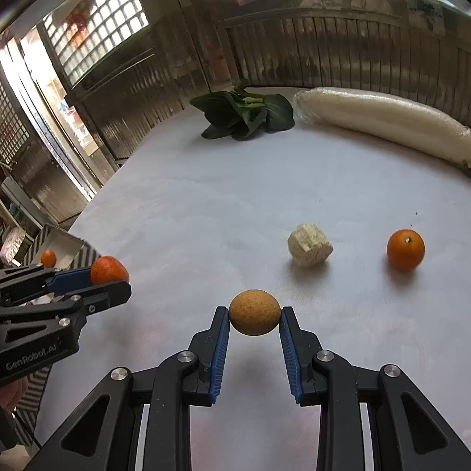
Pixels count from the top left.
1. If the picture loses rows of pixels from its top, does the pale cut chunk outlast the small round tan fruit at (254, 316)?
No.
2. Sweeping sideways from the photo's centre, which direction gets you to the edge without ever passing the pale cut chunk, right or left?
Left.
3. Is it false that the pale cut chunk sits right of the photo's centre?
No.
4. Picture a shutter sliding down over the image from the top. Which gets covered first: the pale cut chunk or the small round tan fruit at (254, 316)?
The pale cut chunk.
